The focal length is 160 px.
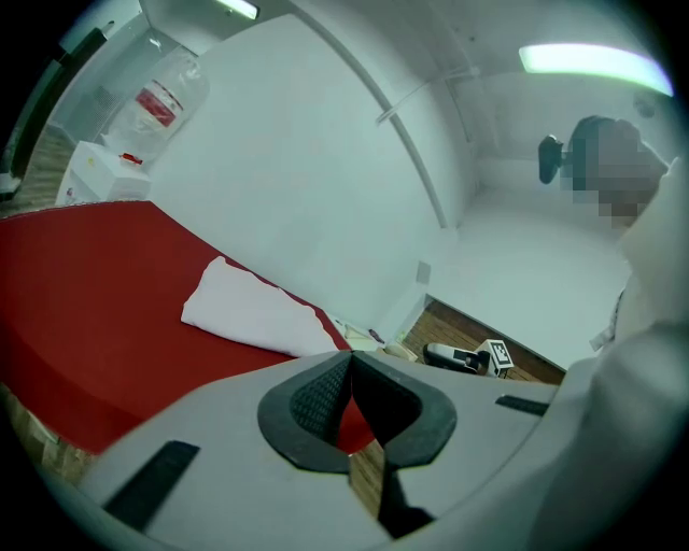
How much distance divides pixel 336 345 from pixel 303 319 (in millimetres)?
198

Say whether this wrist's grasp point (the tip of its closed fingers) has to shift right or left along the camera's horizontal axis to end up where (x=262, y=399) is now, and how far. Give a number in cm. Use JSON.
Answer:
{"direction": "left", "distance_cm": 4.2}

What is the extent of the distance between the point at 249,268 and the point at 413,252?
135.3cm

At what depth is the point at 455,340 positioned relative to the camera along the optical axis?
1.30 meters

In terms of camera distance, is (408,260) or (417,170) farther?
(408,260)

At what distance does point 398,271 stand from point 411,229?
394 mm

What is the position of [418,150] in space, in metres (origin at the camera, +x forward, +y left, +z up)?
(1.026, -0.537, 0.942)

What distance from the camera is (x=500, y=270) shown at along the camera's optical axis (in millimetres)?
1196

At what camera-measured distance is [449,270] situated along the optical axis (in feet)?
5.02

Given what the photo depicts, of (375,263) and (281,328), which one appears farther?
(375,263)

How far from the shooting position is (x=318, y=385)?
0.235 ft

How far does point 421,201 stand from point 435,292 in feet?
2.91

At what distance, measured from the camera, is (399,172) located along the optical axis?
1089 millimetres

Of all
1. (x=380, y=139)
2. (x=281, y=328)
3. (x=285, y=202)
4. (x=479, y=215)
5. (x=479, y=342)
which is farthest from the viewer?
(x=479, y=215)

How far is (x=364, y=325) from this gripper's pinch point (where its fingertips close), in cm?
142.8

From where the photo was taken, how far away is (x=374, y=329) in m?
1.56

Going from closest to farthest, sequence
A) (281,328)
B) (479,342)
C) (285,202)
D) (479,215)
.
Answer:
(281,328), (285,202), (479,342), (479,215)

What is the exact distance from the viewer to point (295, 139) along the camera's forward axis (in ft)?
2.24

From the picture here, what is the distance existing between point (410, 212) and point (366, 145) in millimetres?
649

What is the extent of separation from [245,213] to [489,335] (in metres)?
1.99

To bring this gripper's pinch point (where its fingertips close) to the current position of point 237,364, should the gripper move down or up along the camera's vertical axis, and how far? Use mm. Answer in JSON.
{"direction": "down", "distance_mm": 132}

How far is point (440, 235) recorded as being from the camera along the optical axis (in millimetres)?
1602

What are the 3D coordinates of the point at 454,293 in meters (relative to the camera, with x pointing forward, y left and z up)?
(1.403, -1.022, -0.199)

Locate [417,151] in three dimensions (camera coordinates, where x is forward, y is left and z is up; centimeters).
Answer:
(102.8, -52.7, 93.1)

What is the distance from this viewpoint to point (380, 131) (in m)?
0.89

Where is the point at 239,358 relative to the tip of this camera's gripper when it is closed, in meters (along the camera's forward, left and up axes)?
(0.175, 0.237, -0.129)

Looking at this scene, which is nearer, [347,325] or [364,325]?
[347,325]
